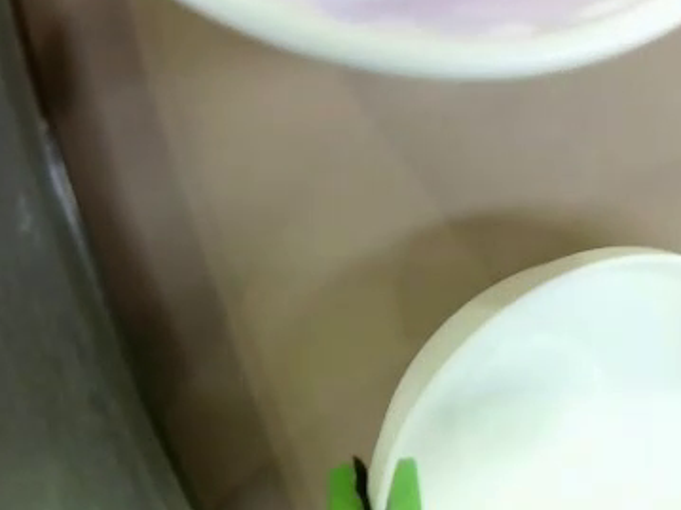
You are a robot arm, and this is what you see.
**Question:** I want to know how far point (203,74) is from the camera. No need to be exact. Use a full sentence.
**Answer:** From the lens, point (203,74) is about 16 centimeters away.

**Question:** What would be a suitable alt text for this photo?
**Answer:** A blurry close-up of green gripper tips at the rim of a white round dish on a brown surface, with another dish above.

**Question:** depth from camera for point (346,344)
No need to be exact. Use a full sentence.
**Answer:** Measured from the camera, point (346,344) is 19 centimeters away.

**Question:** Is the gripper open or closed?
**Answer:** partly open, slight gap between tips

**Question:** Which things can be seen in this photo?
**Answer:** two round dishes, green gripper tips, brown surface, grey metallic-looking edge

